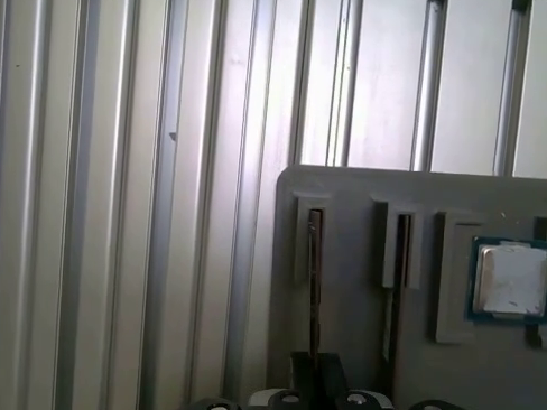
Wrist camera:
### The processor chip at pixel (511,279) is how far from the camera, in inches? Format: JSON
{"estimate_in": 7.3}

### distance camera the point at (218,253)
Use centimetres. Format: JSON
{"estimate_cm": 20.4}

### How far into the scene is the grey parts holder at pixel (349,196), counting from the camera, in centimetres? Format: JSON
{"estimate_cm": 19.5}

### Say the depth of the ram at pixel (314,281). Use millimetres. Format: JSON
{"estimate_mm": 189}

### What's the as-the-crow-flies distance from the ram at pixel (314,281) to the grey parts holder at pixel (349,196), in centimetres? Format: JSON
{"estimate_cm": 4.0}

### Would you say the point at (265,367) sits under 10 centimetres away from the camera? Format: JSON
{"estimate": false}

